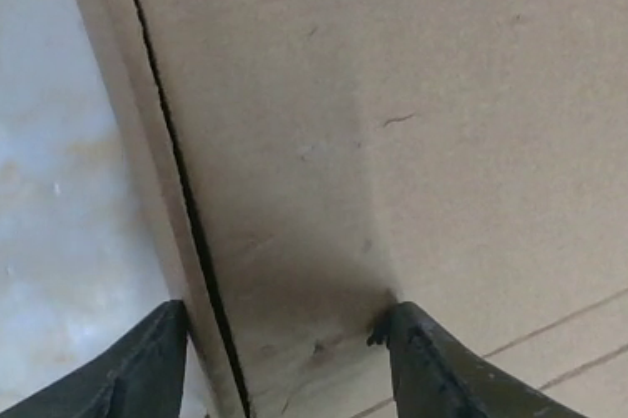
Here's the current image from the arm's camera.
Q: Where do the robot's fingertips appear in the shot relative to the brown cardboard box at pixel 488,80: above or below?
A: below
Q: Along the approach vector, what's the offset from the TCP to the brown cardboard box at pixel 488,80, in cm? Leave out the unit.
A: 4.7
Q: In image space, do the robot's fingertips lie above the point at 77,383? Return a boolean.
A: true
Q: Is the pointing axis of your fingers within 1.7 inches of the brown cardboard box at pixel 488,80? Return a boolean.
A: false
